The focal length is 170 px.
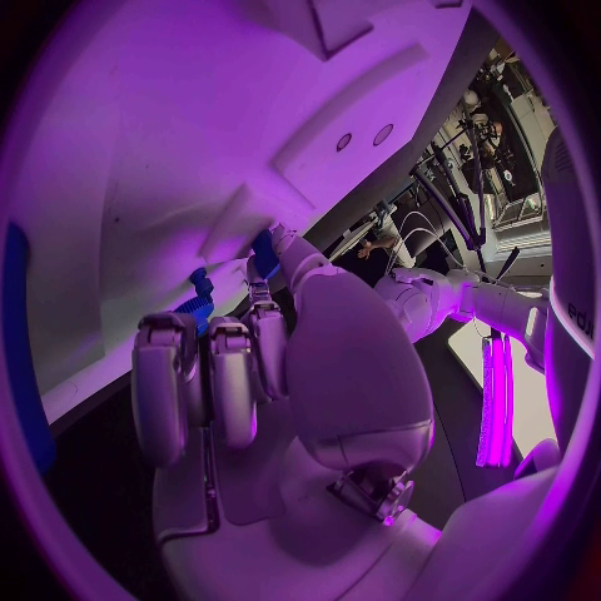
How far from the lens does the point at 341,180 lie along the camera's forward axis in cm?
14.6

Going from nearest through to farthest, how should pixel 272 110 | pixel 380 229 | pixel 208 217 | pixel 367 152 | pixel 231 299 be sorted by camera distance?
pixel 272 110 → pixel 208 217 → pixel 367 152 → pixel 231 299 → pixel 380 229

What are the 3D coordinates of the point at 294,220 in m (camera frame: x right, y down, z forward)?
(-0.001, -0.061, 0.156)

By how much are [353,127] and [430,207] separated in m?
1.395

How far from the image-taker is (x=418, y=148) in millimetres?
237

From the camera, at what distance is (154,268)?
7.5cm

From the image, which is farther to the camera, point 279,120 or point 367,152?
point 367,152

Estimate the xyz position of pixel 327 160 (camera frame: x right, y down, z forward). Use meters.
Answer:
(0.022, -0.076, 0.099)

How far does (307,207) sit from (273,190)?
0.063 metres

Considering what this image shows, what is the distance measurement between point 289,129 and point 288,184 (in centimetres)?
4.0

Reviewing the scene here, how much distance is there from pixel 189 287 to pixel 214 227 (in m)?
0.059

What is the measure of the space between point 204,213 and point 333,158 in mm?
88

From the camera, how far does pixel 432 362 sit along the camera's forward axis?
162.3cm

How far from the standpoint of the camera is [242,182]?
0.078 meters

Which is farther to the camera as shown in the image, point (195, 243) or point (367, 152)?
point (367, 152)

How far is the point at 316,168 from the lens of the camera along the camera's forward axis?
9.8 centimetres

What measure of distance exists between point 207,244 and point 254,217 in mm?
34

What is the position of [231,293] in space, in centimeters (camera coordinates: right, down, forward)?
(-9.0, -0.7, 22.7)

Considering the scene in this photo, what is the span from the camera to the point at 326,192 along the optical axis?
5.74 inches

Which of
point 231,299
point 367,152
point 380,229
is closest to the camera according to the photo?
point 367,152

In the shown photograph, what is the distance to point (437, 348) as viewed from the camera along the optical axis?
1.713 meters

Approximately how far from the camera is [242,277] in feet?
0.675

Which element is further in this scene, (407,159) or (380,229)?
(380,229)
